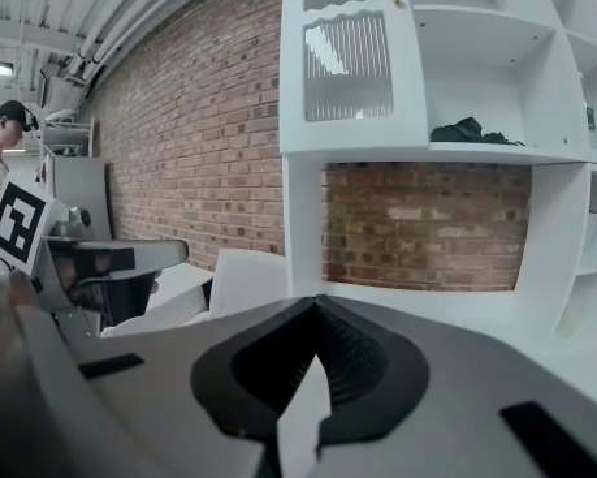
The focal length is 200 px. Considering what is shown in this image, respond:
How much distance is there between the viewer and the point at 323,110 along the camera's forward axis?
0.340 metres

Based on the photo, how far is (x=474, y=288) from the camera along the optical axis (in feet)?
1.938

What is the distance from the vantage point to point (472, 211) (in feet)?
1.720

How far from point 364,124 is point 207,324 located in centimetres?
37.4

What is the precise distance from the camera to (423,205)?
1.923 ft

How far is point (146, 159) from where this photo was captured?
3.683 feet

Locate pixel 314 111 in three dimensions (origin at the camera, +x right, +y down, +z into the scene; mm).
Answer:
(29, -260, 348)

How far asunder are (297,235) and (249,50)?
2.938 ft

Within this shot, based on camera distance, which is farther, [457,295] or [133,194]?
[133,194]

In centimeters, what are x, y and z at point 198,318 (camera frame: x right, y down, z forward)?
(-49.0, 40.1, 92.0)

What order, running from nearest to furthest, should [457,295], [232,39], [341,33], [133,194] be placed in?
1. [341,33]
2. [457,295]
3. [232,39]
4. [133,194]

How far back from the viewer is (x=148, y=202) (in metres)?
1.208

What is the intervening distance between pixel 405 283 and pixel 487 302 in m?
0.304

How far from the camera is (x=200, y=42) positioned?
28.65 inches

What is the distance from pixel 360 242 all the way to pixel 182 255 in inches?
24.60

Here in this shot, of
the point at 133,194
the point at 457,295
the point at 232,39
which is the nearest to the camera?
the point at 457,295

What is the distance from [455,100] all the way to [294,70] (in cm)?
48.6

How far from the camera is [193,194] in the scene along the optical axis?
0.993 m

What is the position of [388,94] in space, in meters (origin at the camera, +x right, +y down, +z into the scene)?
(0.166, -0.264, 0.279)

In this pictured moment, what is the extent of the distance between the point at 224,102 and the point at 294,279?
0.861 m

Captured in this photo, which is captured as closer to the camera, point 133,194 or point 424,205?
point 424,205

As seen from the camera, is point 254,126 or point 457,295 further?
point 254,126

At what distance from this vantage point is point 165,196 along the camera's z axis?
1.102 m
